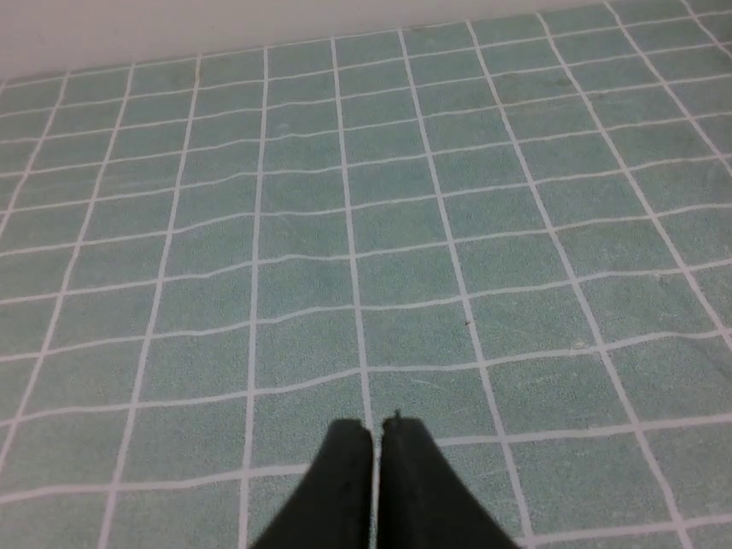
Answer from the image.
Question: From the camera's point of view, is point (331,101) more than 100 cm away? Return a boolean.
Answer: False

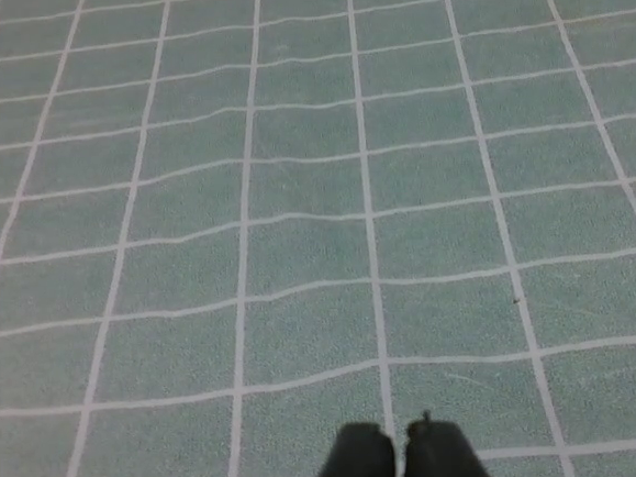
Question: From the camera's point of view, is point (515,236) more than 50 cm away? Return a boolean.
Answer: False

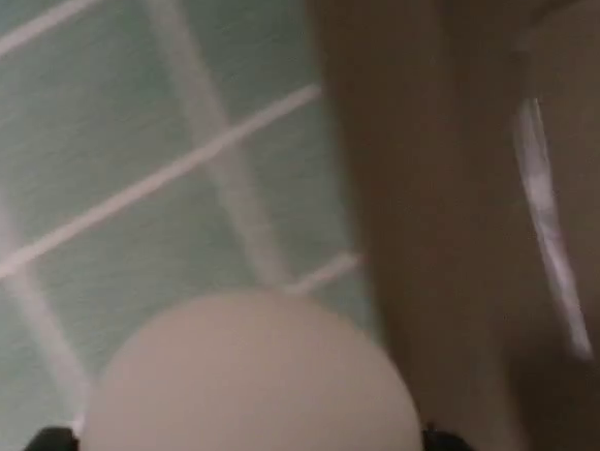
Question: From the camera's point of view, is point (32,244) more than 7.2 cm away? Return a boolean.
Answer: True

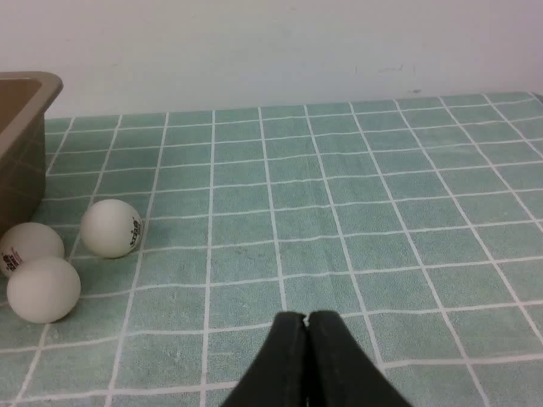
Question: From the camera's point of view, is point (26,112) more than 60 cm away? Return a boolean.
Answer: False

